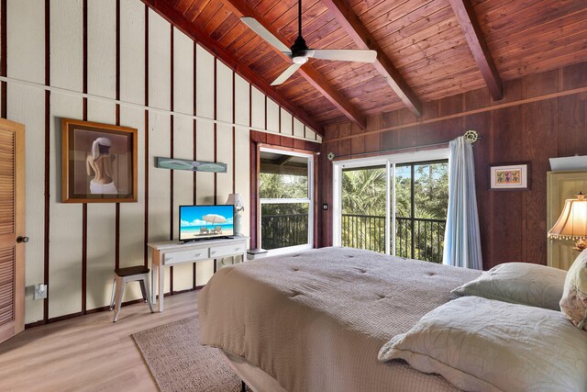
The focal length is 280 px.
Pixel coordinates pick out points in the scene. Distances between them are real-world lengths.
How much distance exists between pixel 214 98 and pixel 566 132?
4.19 meters

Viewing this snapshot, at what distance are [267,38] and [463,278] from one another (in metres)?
2.31

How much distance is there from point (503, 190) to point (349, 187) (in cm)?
237

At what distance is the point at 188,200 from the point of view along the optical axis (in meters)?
3.85

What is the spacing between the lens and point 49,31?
2869mm

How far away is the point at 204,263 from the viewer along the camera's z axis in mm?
3951

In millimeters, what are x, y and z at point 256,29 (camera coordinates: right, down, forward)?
(-296, -1323, 2256)

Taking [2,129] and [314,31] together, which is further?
[314,31]

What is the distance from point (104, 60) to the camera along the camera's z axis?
320 cm

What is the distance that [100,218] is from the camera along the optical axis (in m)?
3.20

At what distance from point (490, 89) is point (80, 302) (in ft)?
17.0

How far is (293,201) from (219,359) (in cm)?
315

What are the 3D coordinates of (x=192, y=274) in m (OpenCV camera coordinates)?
(-1.38, 1.07, 3.84)

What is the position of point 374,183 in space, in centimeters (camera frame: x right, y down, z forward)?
(140, -22, 488)

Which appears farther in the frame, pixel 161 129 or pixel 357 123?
pixel 357 123

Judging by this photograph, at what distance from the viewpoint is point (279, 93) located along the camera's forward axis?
4.73m

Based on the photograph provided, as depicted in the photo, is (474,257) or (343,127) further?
(343,127)

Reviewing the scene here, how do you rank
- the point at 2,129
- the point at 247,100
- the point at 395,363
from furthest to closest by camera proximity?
the point at 247,100 → the point at 2,129 → the point at 395,363

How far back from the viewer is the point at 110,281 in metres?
3.24

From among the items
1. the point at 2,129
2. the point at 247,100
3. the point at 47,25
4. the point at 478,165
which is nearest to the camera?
the point at 2,129

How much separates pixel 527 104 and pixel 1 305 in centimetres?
554

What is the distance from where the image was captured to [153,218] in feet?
11.7

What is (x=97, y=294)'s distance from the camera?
316 centimetres
